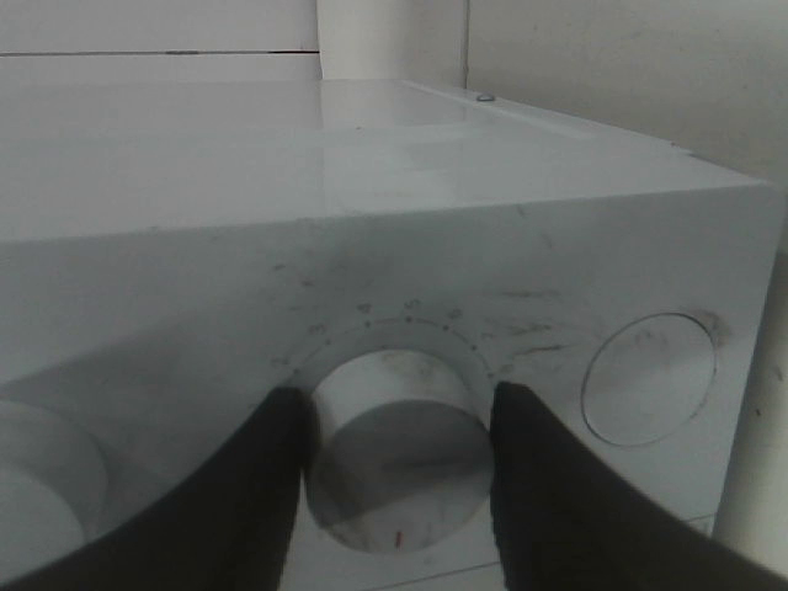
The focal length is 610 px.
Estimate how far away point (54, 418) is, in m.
0.11
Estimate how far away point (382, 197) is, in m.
0.13
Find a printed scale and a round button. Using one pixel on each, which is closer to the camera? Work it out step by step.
Printed scale: pixel (406, 309), depth ≈ 12.3 cm
Round button: pixel (649, 378), depth ≈ 14.5 cm
Depths: 12.3 < 14.5
Closer to the camera: printed scale
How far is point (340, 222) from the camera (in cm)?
11.5
